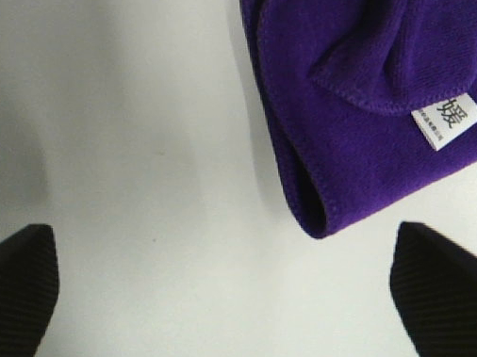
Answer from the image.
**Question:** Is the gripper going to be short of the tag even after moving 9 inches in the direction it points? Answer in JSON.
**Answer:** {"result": false}

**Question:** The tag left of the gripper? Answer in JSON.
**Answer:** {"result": false}

